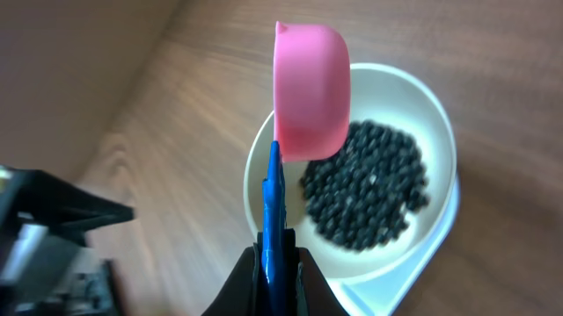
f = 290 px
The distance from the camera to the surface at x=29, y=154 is 762 millimetres.
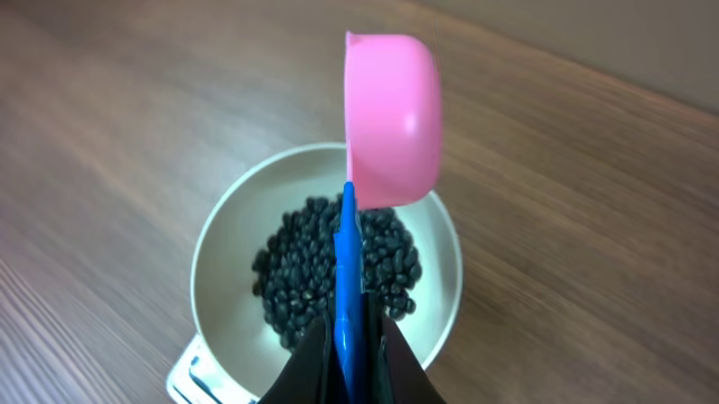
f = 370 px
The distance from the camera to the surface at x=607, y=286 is 293 millimetres.
